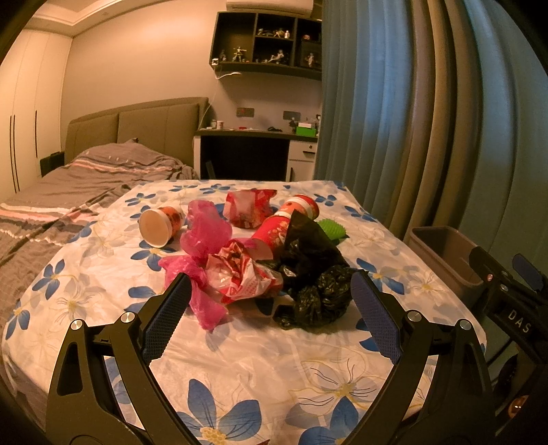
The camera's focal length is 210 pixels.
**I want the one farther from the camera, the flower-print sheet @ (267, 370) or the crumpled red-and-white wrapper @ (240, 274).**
the crumpled red-and-white wrapper

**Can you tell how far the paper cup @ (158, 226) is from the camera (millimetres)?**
around 333 millimetres

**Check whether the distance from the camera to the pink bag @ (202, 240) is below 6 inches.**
no

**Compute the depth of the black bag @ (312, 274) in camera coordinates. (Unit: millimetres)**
around 250 millimetres

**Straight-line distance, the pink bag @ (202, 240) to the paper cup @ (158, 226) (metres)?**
around 0.135 metres

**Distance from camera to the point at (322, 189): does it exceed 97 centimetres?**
no

